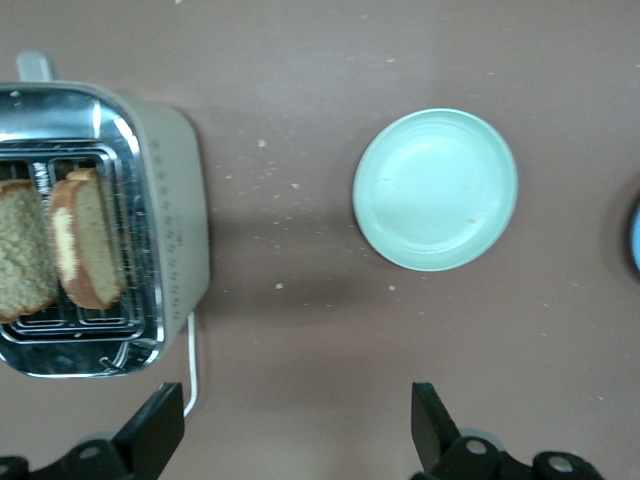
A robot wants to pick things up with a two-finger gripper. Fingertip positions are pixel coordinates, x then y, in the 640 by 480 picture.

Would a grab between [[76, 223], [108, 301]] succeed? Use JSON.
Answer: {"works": false, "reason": "too_narrow"}

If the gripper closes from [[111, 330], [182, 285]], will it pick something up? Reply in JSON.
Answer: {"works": false, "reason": "misses"}

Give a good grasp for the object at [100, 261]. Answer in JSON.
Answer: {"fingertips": [[42, 230], [131, 254]]}

